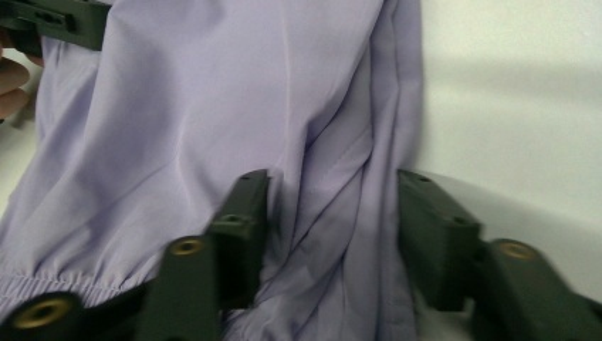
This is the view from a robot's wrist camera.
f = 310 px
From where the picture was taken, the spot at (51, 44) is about 0.20 m away.
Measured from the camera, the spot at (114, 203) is 0.17 m away.
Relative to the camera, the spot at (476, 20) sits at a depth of 0.12 m.
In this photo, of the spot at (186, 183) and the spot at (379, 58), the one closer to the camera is the spot at (379, 58).
